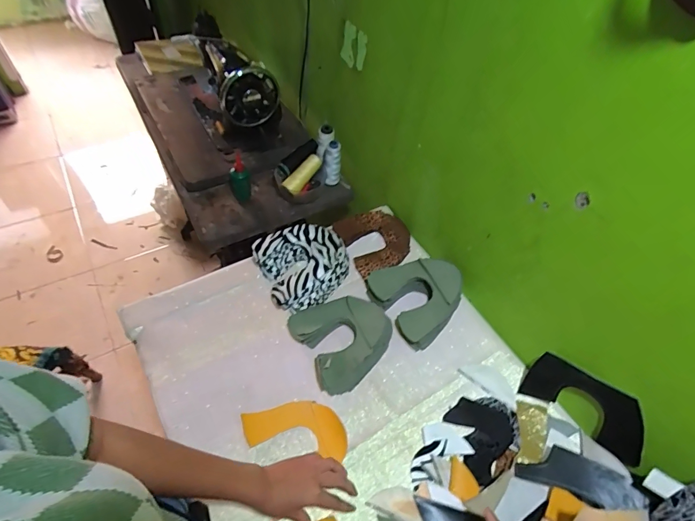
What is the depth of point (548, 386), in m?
0.632
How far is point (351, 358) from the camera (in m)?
0.704
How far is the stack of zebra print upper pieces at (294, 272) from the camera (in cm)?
79.5
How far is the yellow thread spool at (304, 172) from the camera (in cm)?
93.8
